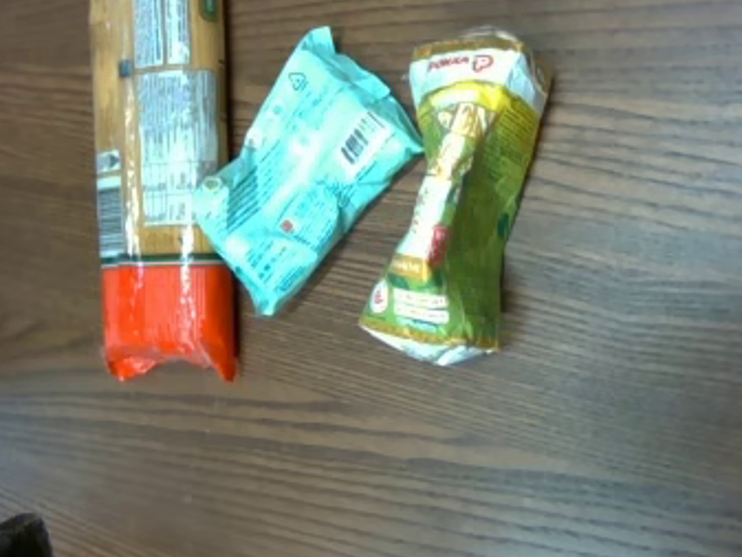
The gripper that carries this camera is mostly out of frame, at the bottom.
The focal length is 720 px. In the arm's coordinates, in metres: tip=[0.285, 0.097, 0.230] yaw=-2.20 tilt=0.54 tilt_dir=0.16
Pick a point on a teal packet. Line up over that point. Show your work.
Teal packet: pixel (331, 135)
Where the gripper would land: (614, 345)
Offset right in the image ~ -0.130 m
Offset up in the image ~ 0.095 m
Image right, in the arm's axes = (cos(yaw), sin(yaw)) = (cos(-2.20), sin(-2.20)) = (-0.589, -0.808)
Image up, in the arm's axes = (-sin(yaw), cos(yaw)) = (0.808, -0.589)
Move = offset right * image right + offset up * image up = -0.130 * (-0.589, -0.808) + 0.095 * (0.808, -0.589) = (0.153, 0.049) m
New position = tip + move = (0.285, 0.097) + (0.153, 0.049) = (0.438, 0.146) m
Length of the move = sqrt(0.153**2 + 0.049**2) = 0.161 m
Lined up before moving (within 0.02 m)? 0.161 >= 0.02, so no
